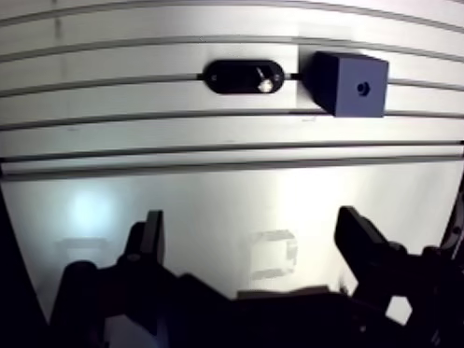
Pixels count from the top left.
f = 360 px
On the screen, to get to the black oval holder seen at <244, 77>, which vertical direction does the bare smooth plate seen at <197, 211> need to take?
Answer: Up
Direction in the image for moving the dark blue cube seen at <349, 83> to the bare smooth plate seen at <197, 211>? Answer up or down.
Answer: Down
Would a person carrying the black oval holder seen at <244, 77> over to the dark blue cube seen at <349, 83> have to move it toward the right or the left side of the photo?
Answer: Right
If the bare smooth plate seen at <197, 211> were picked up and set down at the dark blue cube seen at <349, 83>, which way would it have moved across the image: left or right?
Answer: Right
